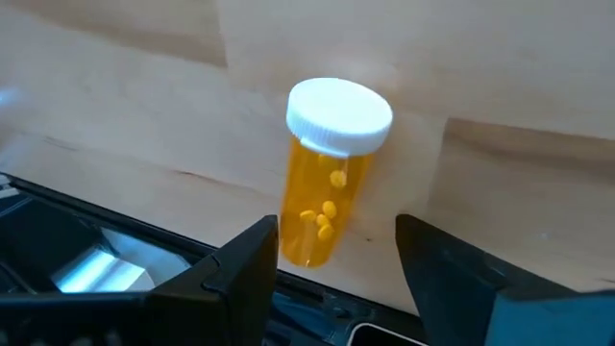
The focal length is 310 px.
**Question:** how far left-right is the pale yellow medicine bottle at pixel (338, 113) relative to the hand
In meters, please. Leave out the unit. Positive means right.
**Answer:** -0.004

**Question:** What distance is the pale yellow medicine bottle at pixel (338, 113) from the camera at in meters? Leave out the unit.
**Answer:** 0.075

**Question:** How much up or down, in gripper terms, separates the jaws' aim from the pale yellow medicine bottle at pixel (338, 113) in meters? Leave out the unit. Positive means down.
**Answer:** -0.043

